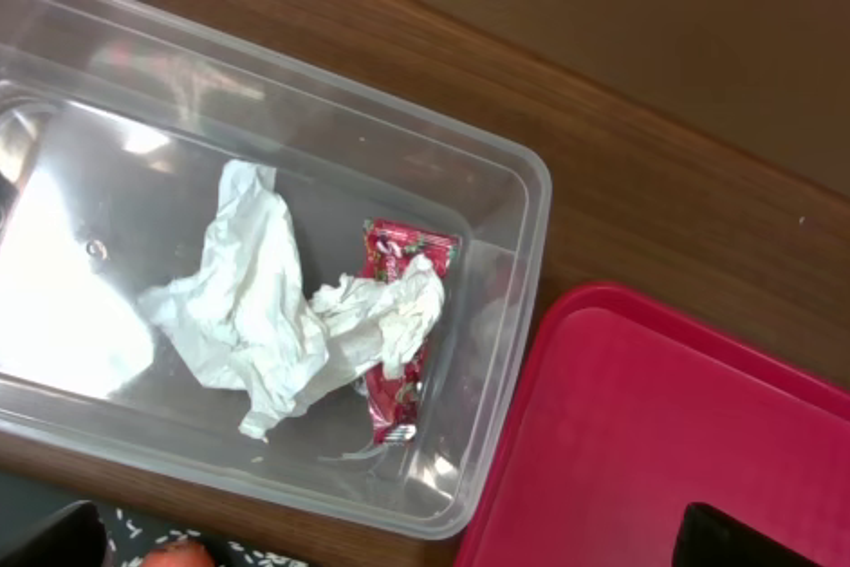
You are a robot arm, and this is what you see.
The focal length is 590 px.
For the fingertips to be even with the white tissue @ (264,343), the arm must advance 20.0 cm.
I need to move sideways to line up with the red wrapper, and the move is 0.1 cm to the right.
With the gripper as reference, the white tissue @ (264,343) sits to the left.
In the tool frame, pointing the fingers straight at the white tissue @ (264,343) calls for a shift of 6.8 cm to the left and 7.0 cm down.
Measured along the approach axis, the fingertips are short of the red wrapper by 26.2 cm.
